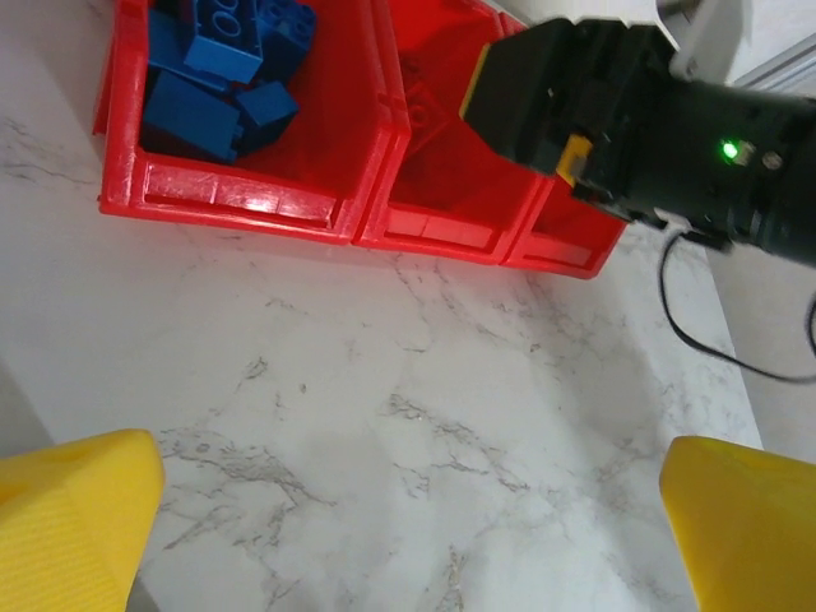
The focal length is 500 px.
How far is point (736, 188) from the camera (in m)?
0.180
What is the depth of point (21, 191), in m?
0.209
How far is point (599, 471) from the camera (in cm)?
39.1
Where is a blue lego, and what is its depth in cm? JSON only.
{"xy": [268, 107], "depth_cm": 26.1}
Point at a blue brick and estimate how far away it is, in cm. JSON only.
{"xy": [225, 50], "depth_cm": 22.8}
